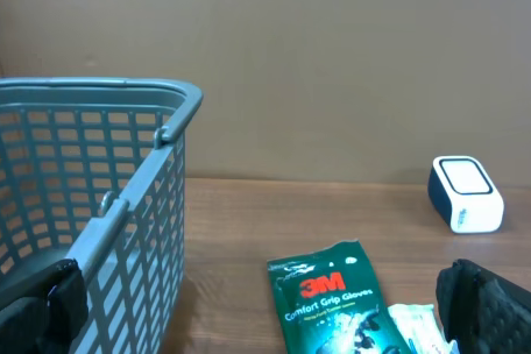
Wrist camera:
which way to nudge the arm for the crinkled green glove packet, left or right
right

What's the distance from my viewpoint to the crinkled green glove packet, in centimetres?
45

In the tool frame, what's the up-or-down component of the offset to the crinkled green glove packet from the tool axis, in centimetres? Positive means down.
30

